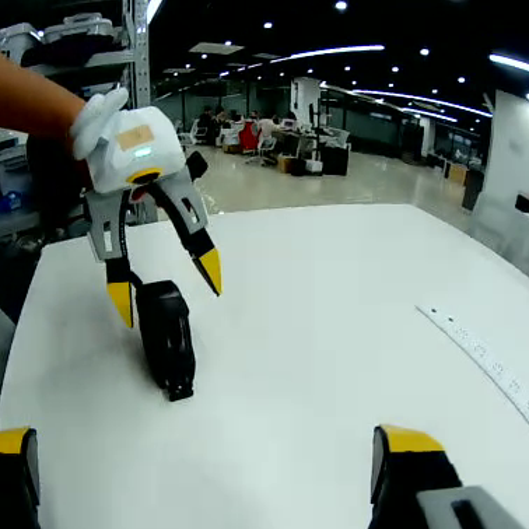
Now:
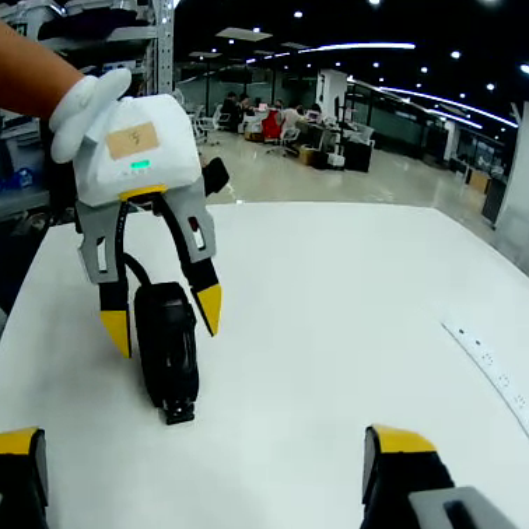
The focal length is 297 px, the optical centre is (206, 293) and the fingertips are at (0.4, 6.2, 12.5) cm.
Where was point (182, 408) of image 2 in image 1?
[182, 385]
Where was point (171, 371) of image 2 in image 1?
[171, 352]
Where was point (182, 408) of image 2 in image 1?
[182, 385]
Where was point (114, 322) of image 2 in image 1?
[119, 295]
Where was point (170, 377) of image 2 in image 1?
[170, 357]
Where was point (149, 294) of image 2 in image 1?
[143, 291]
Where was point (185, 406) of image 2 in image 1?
[185, 383]
